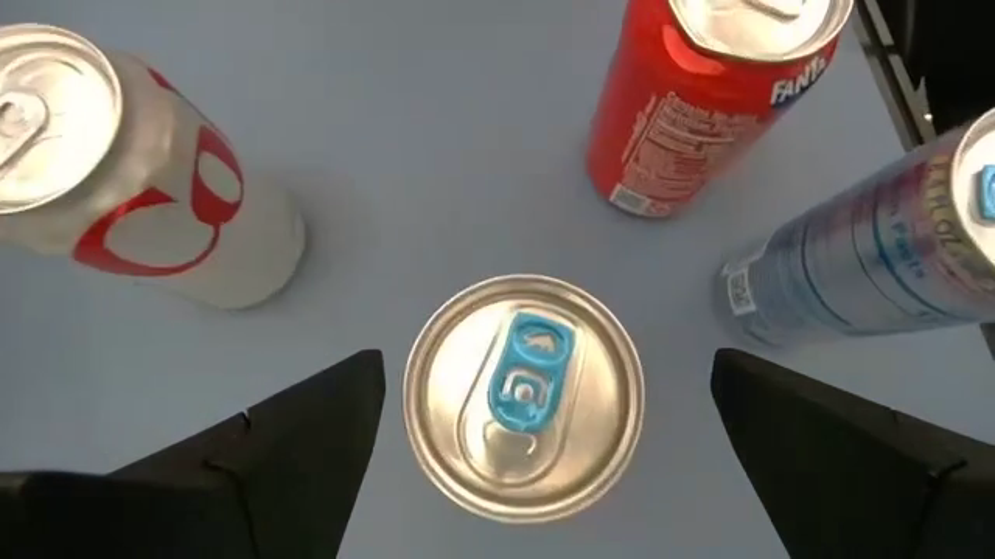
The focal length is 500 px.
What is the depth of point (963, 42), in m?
0.27
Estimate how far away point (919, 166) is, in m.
0.13
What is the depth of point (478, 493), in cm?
9.2
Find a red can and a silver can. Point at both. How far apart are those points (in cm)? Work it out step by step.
Red can: pixel (720, 59), depth ≈ 13.8 cm
Silver can: pixel (876, 266), depth ≈ 14.0 cm
Gap across the image ≈ 7.3 cm
Depth gap = 14.0 - 13.8 = 0.2 cm
Straight-line distance = sqrt(gap across the image^2 + depth gap^2) = sqrt(7.3^2 + 0.2^2) = 7.3 cm
